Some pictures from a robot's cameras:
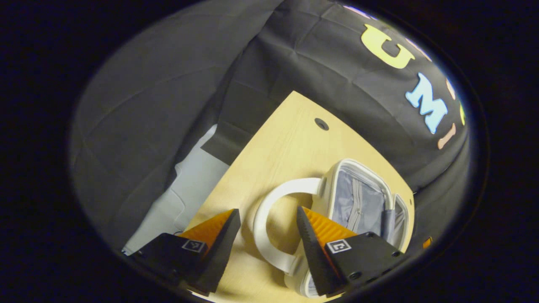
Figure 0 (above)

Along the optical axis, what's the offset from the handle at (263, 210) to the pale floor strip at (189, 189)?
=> 52.9 centimetres
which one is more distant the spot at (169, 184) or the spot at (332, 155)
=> the spot at (169, 184)
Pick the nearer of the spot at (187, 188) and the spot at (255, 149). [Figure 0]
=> the spot at (255, 149)
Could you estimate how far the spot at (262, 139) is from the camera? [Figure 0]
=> 28.2 centimetres
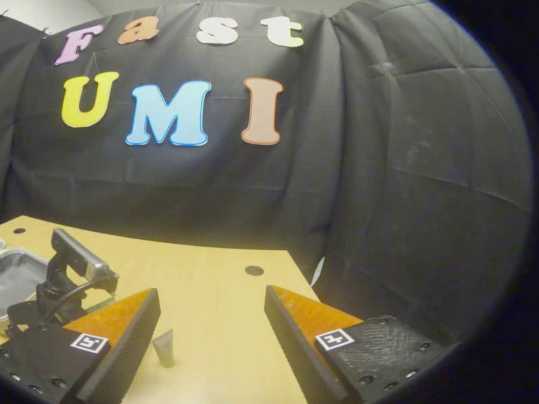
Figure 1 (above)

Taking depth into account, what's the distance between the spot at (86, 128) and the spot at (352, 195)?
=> 115.6 centimetres
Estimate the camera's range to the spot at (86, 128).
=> 67.2 centimetres
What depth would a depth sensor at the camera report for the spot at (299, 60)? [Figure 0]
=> 56.7 centimetres
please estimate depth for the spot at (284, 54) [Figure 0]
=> 56.2 centimetres
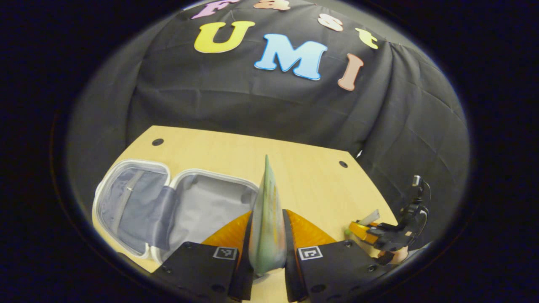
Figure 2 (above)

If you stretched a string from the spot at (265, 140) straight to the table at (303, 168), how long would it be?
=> 26.5 centimetres
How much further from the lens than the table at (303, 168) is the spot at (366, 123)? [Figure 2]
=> 24.1 centimetres
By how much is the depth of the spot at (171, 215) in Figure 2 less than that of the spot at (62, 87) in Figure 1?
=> 36.8 centimetres
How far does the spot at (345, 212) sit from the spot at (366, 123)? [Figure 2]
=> 81.6 centimetres
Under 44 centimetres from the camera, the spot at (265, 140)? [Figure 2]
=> no
